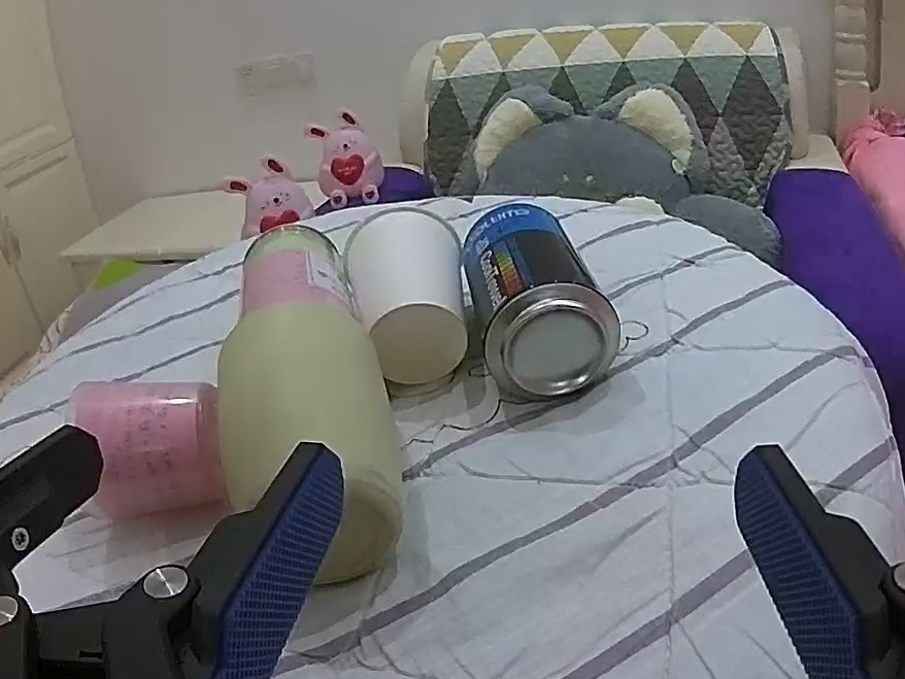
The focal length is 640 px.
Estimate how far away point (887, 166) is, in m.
0.937
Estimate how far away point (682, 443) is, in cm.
26.2
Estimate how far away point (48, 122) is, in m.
1.572
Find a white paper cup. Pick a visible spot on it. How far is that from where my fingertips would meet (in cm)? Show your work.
Where the fingertips would meet: at (540, 465), depth ≈ 12.9 cm
White paper cup: at (406, 250), depth ≈ 33.8 cm
Forward = object depth - fingertip depth = 33.8 - 12.9 = 20.9 cm
Right of the fingertips ≈ -7.0 cm
Down from the fingertips ≈ -5.8 cm
Distance = √(forward² + right² + down²) = √(20.9² + (-7.0)² + (-5.8)²) = 22.8 cm
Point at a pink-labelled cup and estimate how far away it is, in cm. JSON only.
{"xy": [161, 450], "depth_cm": 22.8}
